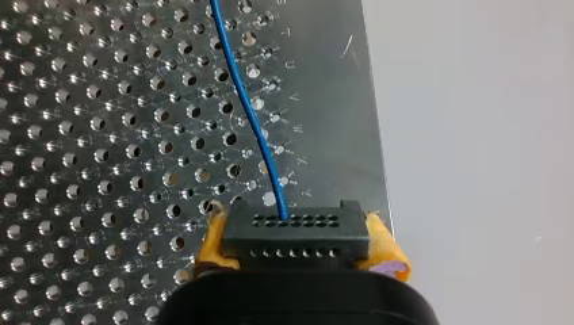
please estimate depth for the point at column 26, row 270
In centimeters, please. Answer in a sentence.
That's 25.5 cm.
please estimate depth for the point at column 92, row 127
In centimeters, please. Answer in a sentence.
That's 25.6 cm.
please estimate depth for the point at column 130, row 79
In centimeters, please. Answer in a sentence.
That's 25.7 cm.
